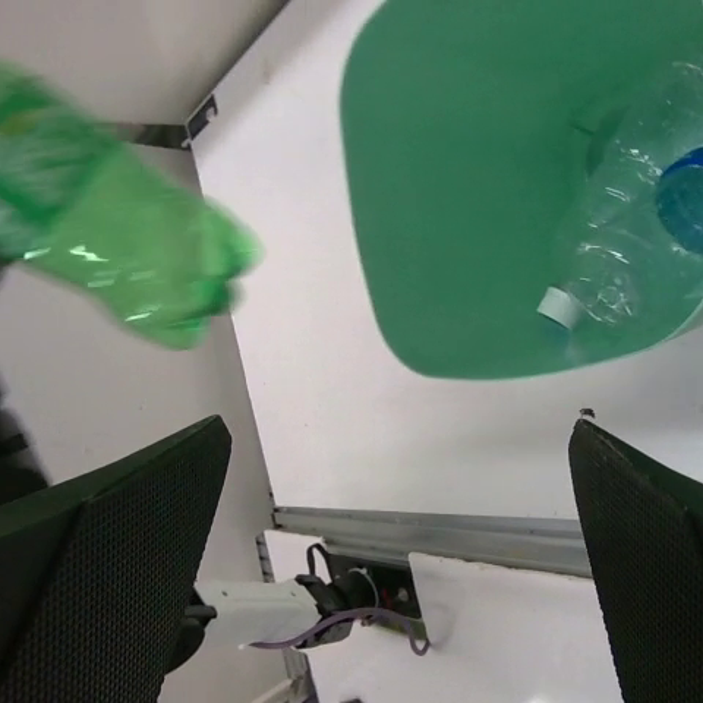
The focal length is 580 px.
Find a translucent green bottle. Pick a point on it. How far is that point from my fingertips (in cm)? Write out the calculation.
Where the fingertips would meet: at (397, 424), depth ≈ 14.9 cm
Translucent green bottle: at (56, 196), depth ≈ 19.0 cm
Forward = object depth − fingertip depth = 19.0 − 14.9 = 4.1 cm
Right of the fingertips ≈ -11.6 cm
Down from the fingertips ≈ -7.1 cm
Total distance = √(forward² + right² + down²) = √(4.1² + (-11.6)² + (-7.1)²) = 14.2 cm
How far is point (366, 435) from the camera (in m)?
0.80
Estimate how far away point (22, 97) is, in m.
0.19
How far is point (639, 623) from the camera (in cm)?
10.1
